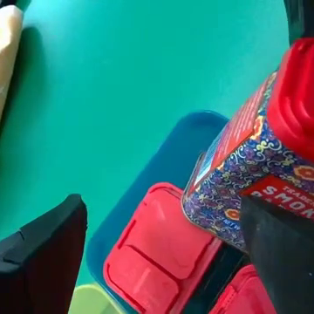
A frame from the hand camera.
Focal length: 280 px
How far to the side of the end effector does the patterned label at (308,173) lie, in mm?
right 39
